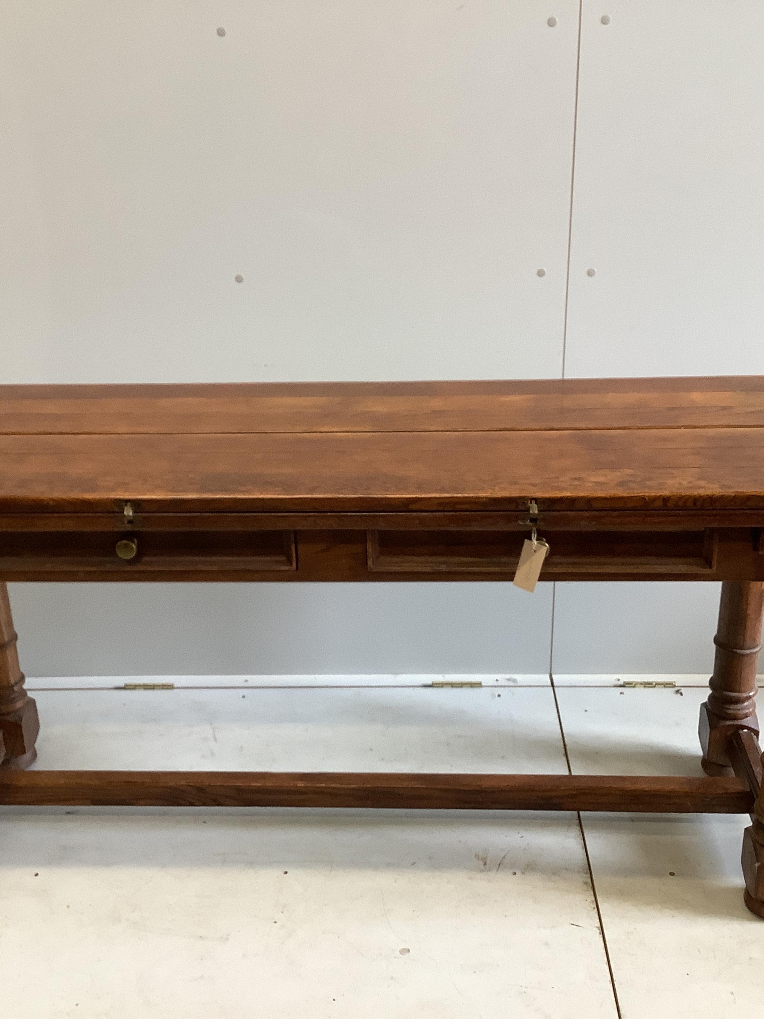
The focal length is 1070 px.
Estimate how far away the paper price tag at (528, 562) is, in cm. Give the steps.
Edge pixels: (540, 539), (525, 590)
Actual size ≈ 8.5 cm
Size in pixels = √((540 − 525)² + (590 − 539)²) = 53 px
Distance from the camera = focal length × actual size ÷ size in pixels = 1070 × 8.5 ÷ 53 = 171.6 cm
